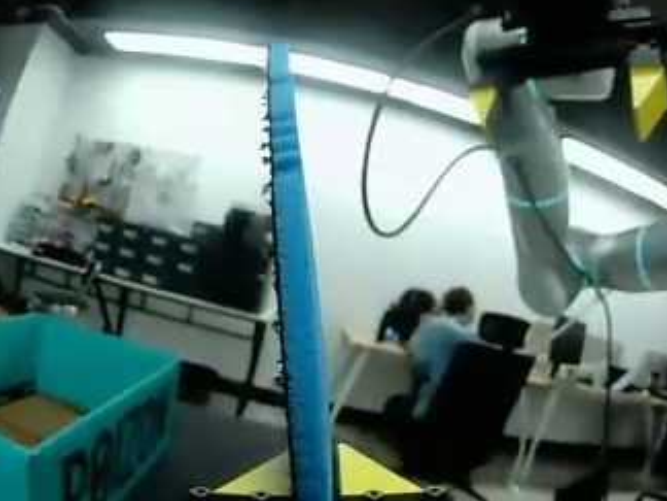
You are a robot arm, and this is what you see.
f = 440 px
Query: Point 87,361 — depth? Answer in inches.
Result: Depth: 24.8 in.
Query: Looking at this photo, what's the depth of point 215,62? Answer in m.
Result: About 3.278 m from the camera.
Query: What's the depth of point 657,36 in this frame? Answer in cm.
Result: It's roughly 18.7 cm from the lens.
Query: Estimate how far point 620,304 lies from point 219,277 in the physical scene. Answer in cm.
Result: About 339.1 cm.
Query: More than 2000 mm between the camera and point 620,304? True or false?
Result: true
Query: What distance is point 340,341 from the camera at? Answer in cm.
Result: Estimated at 314.3 cm.
